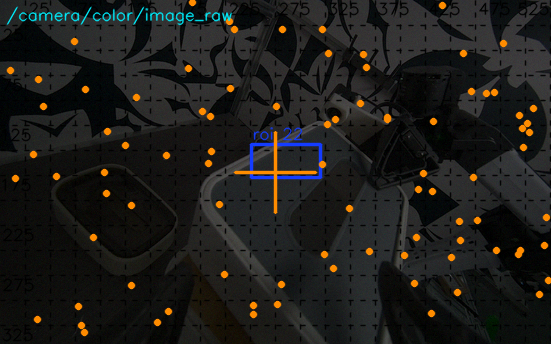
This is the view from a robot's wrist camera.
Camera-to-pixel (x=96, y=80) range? 438 mm
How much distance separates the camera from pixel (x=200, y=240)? 112 mm
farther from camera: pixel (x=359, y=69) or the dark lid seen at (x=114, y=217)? pixel (x=359, y=69)
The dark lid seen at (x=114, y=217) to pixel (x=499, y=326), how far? 1340 mm
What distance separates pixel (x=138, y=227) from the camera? 345 mm
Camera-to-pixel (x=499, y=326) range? 763 mm
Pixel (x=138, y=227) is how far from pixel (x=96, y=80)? 342 mm
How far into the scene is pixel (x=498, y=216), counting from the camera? 381 mm
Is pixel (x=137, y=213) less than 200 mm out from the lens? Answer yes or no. no
